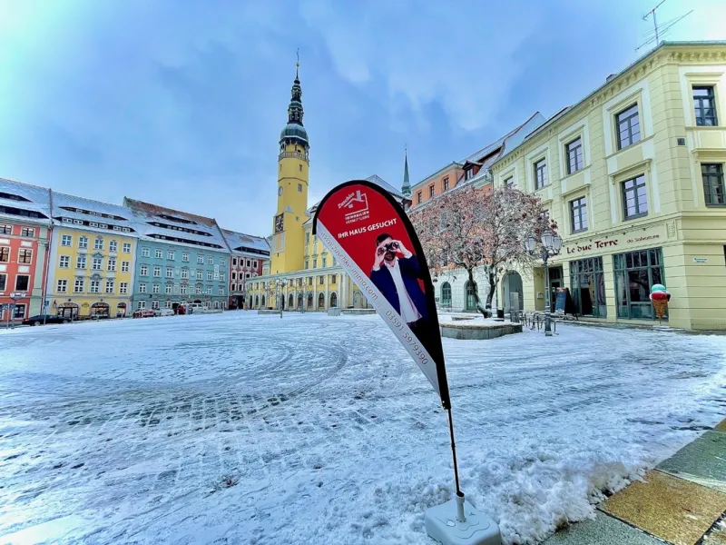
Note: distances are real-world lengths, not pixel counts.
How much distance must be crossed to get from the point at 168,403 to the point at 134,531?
3.28 meters

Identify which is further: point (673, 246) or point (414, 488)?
point (673, 246)

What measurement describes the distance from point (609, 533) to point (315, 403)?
12.5ft

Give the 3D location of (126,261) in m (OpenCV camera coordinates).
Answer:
(-40.24, -1.93, 51.72)

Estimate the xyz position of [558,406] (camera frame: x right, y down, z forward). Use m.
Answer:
(3.02, 2.07, 4.69)

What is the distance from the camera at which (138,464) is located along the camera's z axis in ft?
10.3

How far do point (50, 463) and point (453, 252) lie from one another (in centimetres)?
1485

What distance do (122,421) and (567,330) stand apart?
674 inches

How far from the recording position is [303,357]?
29.3 feet

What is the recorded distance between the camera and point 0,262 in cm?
4003

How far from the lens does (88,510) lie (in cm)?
243

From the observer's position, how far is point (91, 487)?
2.76 metres

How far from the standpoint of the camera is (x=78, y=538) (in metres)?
2.12

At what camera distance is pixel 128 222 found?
5450 cm

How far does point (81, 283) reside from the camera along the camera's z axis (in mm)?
46375

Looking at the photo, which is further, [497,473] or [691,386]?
[691,386]

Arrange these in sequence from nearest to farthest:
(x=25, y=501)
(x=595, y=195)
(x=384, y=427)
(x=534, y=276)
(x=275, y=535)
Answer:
(x=275, y=535) < (x=25, y=501) < (x=384, y=427) < (x=595, y=195) < (x=534, y=276)

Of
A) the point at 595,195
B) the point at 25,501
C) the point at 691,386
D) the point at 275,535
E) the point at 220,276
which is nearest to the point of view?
the point at 275,535

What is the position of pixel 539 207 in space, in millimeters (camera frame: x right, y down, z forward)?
(9567, -3517, 16469)

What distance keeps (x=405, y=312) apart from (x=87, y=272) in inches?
2440

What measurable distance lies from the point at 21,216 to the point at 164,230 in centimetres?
1889

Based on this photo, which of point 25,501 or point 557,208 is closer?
point 25,501

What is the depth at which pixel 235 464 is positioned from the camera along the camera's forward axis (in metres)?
3.09
